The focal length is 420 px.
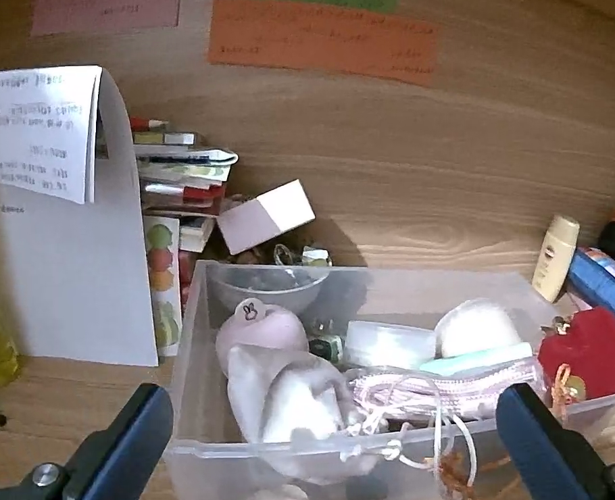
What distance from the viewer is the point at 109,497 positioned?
6.7 centimetres

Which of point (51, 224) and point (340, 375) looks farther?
point (51, 224)

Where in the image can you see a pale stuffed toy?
[295,403]

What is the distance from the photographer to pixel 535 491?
0.074m

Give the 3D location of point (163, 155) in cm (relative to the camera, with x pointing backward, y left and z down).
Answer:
(-27.8, 10.3, -6.8)

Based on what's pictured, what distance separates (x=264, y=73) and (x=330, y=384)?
0.266 metres

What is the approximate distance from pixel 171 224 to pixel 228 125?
12.4cm

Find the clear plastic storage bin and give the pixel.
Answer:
(269,453)

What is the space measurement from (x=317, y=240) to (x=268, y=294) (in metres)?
0.120

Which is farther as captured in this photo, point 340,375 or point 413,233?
point 413,233

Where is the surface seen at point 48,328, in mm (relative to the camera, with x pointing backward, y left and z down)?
(-269, 198, 56)

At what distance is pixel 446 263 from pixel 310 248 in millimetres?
170

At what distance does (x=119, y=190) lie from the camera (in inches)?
9.13

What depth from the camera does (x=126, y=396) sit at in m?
0.256

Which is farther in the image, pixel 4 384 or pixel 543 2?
pixel 543 2

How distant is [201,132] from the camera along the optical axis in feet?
1.151

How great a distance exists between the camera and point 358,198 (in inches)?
15.51

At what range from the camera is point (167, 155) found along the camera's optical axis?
0.918 feet

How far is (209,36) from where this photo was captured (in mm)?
318
